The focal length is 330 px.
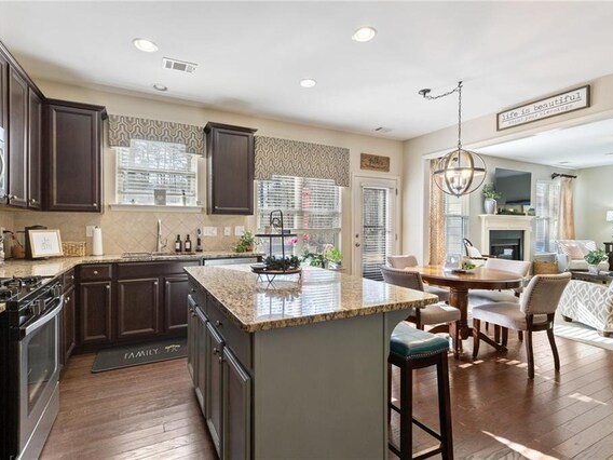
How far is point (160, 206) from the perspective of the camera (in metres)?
4.03

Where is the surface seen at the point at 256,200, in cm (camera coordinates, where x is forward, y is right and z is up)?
(478, -74, 43)

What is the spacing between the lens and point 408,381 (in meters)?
1.68

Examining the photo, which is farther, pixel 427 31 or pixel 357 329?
pixel 427 31

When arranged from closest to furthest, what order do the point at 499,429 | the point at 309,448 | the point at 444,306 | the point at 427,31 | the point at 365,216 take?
the point at 309,448, the point at 499,429, the point at 427,31, the point at 444,306, the point at 365,216

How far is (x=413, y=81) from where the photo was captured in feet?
12.0

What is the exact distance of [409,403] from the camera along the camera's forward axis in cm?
168

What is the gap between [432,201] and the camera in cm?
604

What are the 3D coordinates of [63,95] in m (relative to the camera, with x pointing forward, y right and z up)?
(3.55, -2.71, 1.49)

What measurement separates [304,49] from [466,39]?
1370 millimetres

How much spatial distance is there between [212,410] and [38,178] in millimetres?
2871

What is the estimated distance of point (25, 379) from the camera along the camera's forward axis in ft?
5.13

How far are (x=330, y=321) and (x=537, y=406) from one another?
2.10m

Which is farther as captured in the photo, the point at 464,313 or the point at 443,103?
the point at 443,103

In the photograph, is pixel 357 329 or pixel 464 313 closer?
pixel 357 329

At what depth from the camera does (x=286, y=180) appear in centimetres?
505

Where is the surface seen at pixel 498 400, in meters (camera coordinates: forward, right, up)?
(2.56, 1.44, -1.28)

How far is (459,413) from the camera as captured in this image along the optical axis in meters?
2.38

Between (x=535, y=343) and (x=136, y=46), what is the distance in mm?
5079

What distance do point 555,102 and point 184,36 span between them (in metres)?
4.11

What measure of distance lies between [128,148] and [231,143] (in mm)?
1239

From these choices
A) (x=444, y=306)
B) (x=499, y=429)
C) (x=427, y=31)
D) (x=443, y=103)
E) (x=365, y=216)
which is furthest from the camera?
(x=365, y=216)

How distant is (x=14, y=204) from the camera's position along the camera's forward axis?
2.62 m
